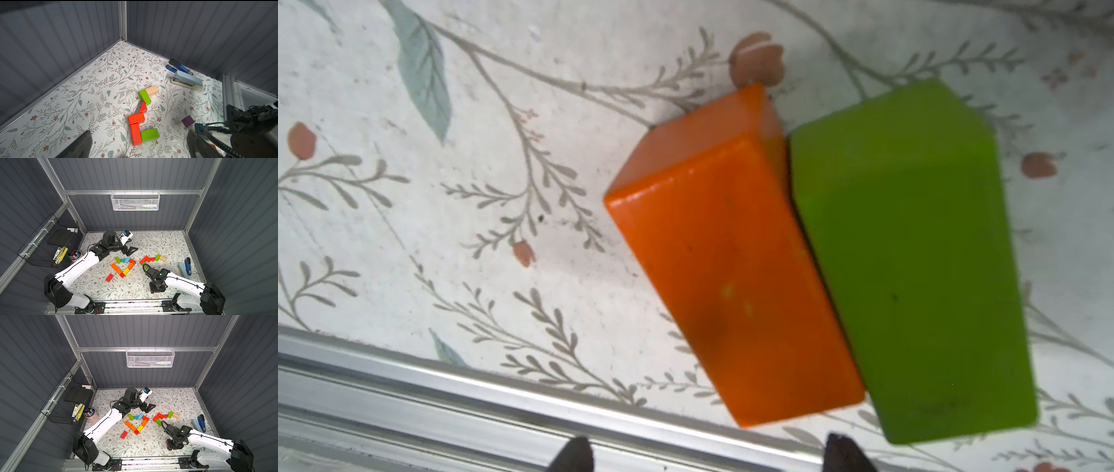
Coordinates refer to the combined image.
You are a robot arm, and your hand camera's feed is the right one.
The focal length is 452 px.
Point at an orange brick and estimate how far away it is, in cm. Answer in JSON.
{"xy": [737, 263], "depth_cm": 8.0}
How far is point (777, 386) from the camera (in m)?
0.092
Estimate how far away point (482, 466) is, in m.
0.180
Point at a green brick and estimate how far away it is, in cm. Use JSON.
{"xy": [914, 263], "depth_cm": 7.5}
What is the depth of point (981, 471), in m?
0.140
